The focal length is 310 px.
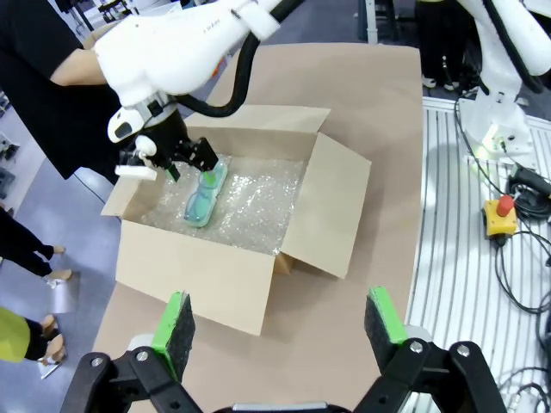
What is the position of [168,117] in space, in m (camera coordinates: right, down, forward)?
(-0.177, -0.155, 0.480)

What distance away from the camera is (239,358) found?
19.65 inches

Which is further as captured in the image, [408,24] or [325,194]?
[408,24]

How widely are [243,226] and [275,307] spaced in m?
0.173

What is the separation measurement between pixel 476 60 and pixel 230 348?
2350 millimetres

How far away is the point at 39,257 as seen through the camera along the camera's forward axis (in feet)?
5.379

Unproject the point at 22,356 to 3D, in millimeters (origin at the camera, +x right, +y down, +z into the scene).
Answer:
(-1453, 837, 1224)

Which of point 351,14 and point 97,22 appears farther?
point 97,22

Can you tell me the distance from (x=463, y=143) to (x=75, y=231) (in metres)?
2.461

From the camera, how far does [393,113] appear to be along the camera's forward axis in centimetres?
67.9

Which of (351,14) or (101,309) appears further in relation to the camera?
(351,14)

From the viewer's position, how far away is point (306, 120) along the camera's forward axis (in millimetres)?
619

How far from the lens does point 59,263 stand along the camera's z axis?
1937mm

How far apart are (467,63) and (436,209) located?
172.7cm

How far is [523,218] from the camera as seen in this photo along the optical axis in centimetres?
60.8

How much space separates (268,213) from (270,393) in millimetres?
336

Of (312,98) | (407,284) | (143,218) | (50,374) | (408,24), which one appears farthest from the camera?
(408,24)

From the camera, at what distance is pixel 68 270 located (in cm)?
182.3

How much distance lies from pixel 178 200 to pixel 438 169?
661mm

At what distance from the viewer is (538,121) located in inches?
28.64

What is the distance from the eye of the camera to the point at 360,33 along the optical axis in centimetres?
217.4

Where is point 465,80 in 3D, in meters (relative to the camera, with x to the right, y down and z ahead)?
(1.247, -0.859, 1.658)

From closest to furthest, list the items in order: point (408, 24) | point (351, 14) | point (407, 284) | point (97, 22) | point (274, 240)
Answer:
1. point (407, 284)
2. point (274, 240)
3. point (408, 24)
4. point (351, 14)
5. point (97, 22)
